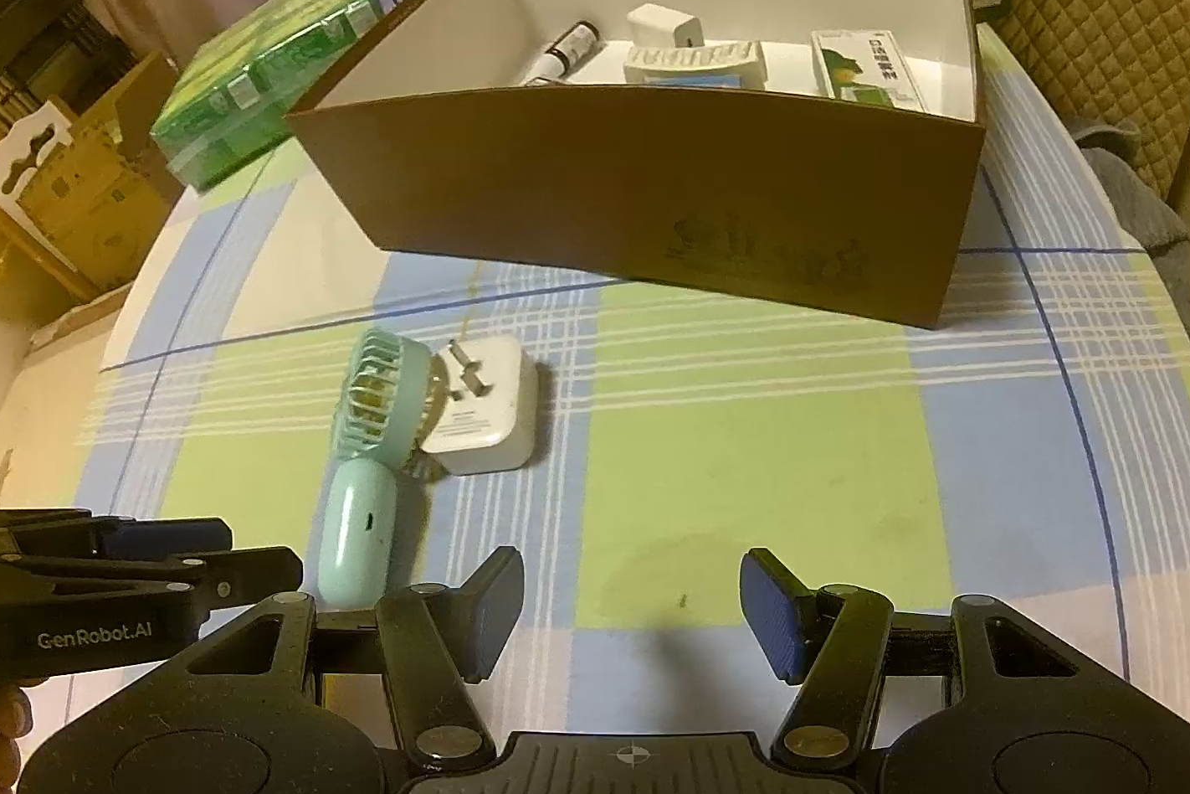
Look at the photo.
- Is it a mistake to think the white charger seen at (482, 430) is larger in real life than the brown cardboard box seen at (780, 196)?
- Yes
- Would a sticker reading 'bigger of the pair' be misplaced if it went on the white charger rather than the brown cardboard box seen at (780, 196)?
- Yes
